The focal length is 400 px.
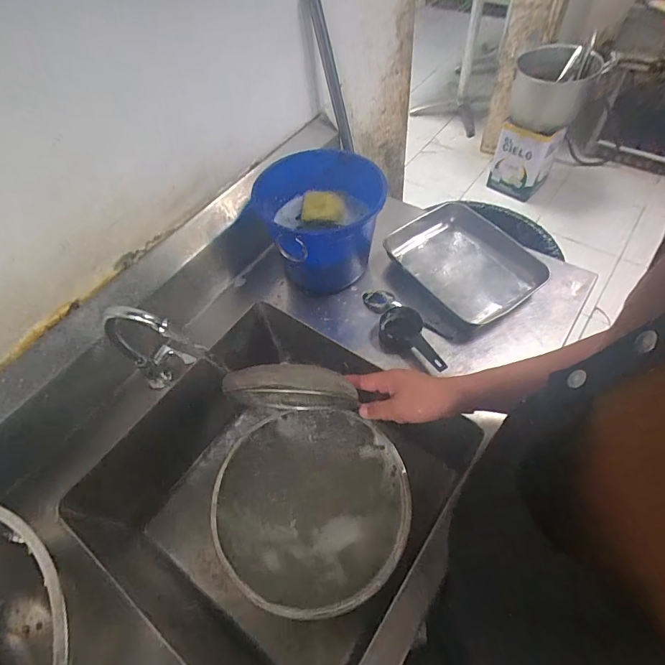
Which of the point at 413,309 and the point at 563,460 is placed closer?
the point at 563,460

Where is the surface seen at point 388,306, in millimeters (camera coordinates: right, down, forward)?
(98, -46, 707)

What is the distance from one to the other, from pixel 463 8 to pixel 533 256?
222.7 cm

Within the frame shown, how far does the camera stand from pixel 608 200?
1.712 meters

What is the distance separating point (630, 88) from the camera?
1640 millimetres

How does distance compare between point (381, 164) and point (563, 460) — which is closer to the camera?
point (563, 460)

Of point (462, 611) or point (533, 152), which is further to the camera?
point (533, 152)

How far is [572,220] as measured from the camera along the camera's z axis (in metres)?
1.703

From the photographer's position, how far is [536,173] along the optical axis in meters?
1.661

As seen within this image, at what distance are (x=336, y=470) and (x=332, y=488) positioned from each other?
0.031 meters

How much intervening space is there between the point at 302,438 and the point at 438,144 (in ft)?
5.471

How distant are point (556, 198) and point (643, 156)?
409mm

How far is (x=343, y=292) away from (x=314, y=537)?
0.406 m

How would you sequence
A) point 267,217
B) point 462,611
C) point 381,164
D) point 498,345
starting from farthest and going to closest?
point 381,164, point 267,217, point 498,345, point 462,611

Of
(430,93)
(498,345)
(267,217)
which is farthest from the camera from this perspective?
(430,93)

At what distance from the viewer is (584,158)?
1.749 m

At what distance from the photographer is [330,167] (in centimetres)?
71.2

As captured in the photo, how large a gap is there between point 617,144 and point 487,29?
789mm

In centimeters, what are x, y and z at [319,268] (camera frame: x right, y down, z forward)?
(-2.1, -10.6, 67.2)

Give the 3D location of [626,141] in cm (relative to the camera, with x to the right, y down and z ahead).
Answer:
(125.4, -81.3, 171.5)

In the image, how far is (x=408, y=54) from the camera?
0.870m

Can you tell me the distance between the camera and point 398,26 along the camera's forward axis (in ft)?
2.587

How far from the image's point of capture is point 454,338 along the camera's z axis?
25.86 inches
